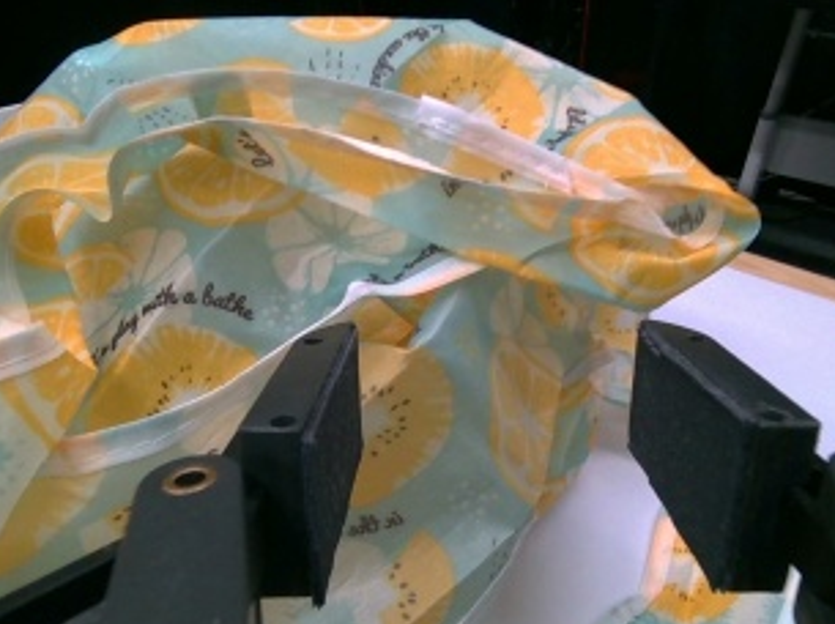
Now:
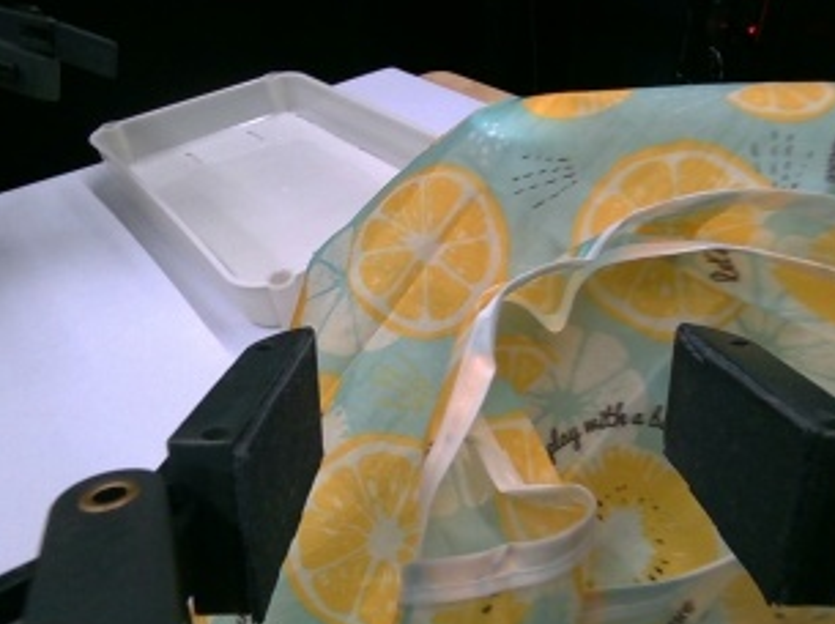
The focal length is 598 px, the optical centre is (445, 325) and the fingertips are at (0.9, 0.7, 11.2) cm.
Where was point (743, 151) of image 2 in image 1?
[302, 67]
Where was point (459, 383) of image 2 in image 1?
out of view
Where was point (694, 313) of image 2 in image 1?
[242, 200]
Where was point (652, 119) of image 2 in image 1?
[220, 41]
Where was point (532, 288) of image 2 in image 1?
[79, 178]
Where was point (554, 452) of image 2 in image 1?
[117, 340]
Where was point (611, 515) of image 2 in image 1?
[178, 396]
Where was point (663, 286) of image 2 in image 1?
[221, 180]
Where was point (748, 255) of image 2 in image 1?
[260, 132]
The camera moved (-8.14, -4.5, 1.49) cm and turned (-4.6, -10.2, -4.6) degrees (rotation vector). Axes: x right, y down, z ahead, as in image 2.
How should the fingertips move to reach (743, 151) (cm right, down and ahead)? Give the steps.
Same point in image 1: (302, 67)
Lens distortion: small
Without the rotation = (302, 67) rotated by (4.6, 10.2, 4.6) degrees = (431, 8)
Disparity in x = 431 - 743 = -312 px
Pixels from centre = 431 - 445 = -14 px
Depth = (focal length · move right - pixels from centre · move ahead) / disparity = (598 · (-8.14) - (-14) · 1.49) / (-312) = (-4867.72 - (-20.86)) / (-312) = -4846.86 / (-312) = 15.5 cm
Right of the camera = (x - centre x) · depth / focal length = (743 - 445) · 15.5 / 598 = 7.7 cm
Down from the camera = (y - centre y) · depth / focal length = (151 - 325) · 15.5 / 598 = -4.5 cm
Offset = (right, down, depth) - fingertips = (7.7, -4.5, 15.5) - (0.9, 0.7, 11.2) = (6.8, -5.2, 4.3) cm
Between the fingers? no
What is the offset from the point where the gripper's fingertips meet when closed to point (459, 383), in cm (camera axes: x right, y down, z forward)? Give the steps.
Same point in image 1: out of view, so can't triangulate
Depth ≈ 12.6 cm
Right of the camera = (x - centre x) · depth / focal length = (459 - 445) · 12.6 / 598 = 0.3 cm
Down from the camera = (y - centre y) · depth / focal length = (383 - 325) · 12.6 / 598 = 1.2 cm
Offset = (right, down, depth) - fingertips = (0.3, 1.2, 12.6) - (0.9, 0.7, 11.2) = (-0.6, 0.5, 1.4) cm
Between the fingers? maybe
